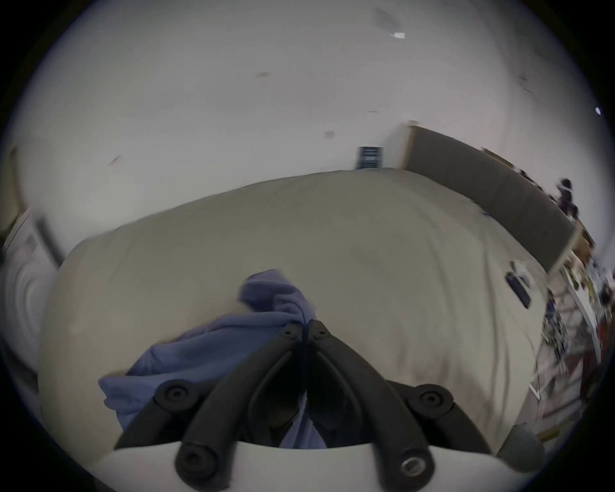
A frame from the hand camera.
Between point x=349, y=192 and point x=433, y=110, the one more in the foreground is point x=349, y=192.
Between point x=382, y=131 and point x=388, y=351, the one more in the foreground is point x=388, y=351.
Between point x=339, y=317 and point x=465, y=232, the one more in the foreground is point x=339, y=317.
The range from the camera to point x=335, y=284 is 32 cm.
